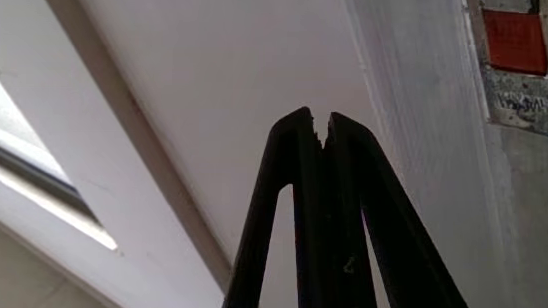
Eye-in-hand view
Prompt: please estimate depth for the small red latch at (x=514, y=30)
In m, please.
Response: around 0.137 m

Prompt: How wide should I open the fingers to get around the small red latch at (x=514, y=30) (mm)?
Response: around 11 mm

